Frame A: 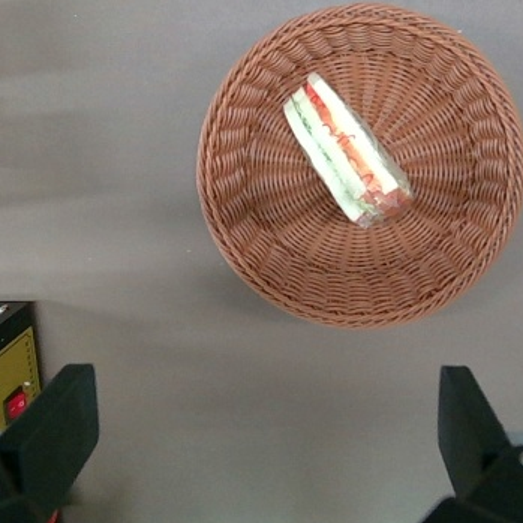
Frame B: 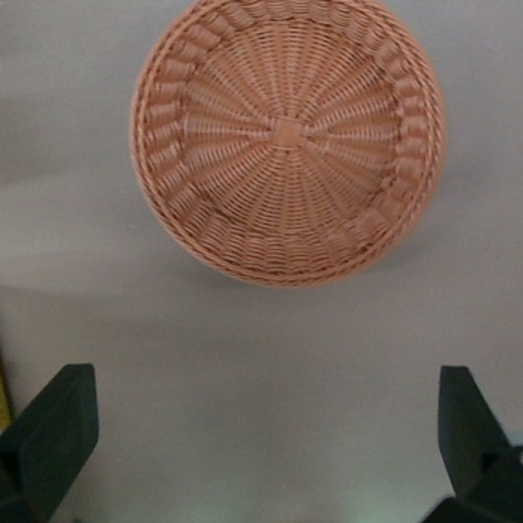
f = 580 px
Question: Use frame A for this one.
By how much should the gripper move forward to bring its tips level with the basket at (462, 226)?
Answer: 39.1 centimetres.

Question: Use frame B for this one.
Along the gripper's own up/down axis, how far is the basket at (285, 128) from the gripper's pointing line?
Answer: 4.1 centimetres up.

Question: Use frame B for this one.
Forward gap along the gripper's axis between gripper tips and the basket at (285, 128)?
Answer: 43.3 centimetres.

